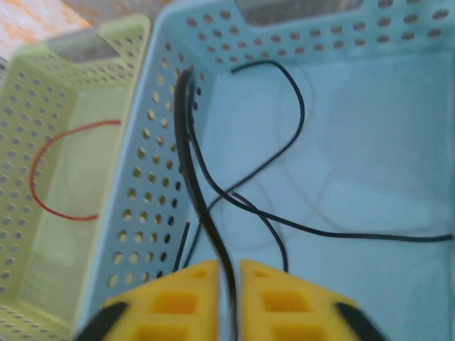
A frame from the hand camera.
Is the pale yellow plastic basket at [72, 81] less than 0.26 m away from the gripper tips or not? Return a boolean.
false

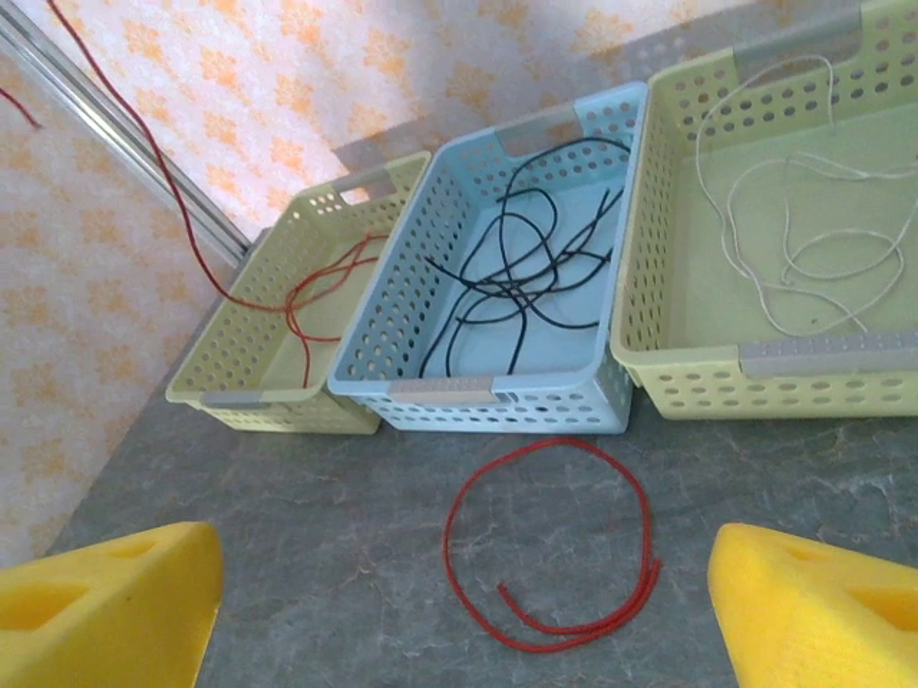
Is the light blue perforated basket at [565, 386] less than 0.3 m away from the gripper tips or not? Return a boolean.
true

